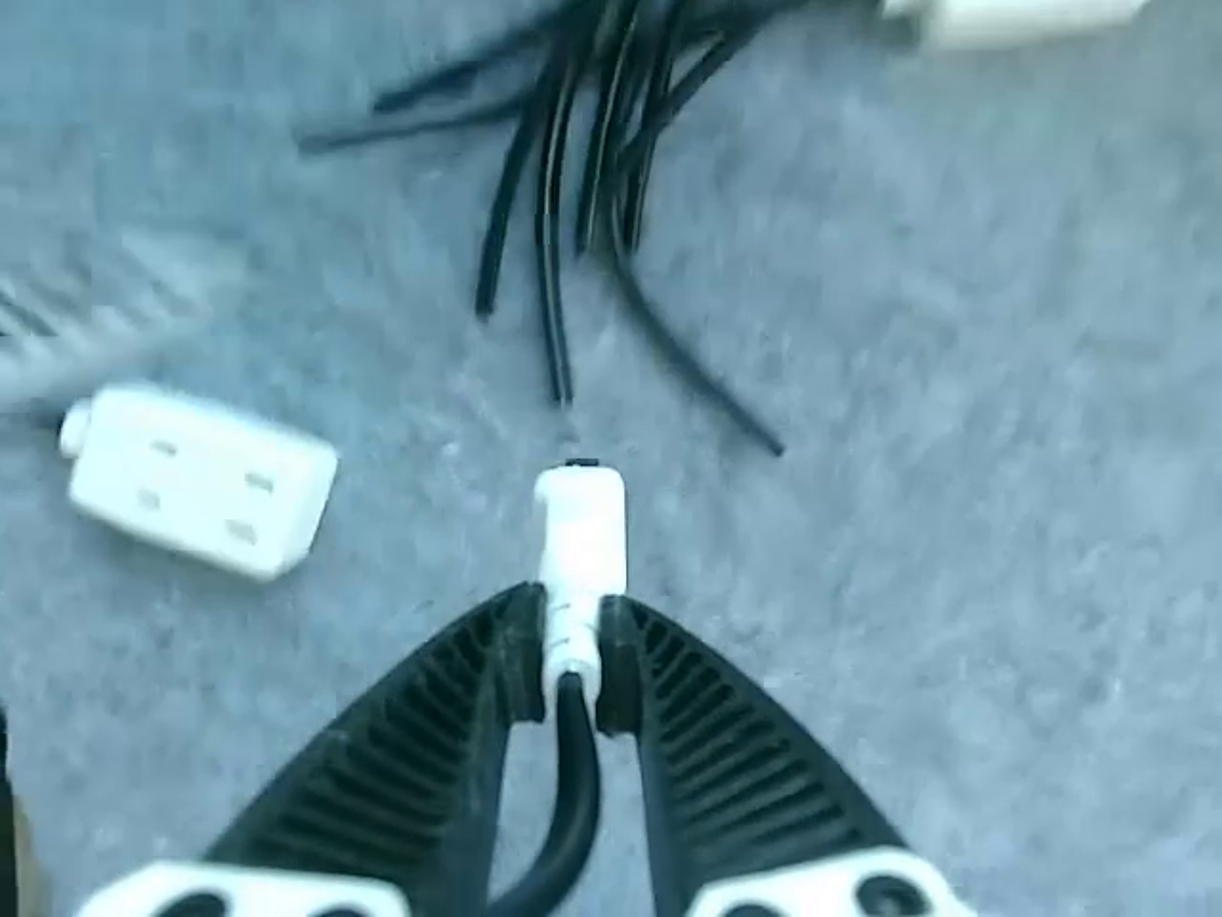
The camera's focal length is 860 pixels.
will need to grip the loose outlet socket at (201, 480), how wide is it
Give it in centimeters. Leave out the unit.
3.3
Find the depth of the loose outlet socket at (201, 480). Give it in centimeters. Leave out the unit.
18.4
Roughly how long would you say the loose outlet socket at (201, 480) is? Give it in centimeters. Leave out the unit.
5.7
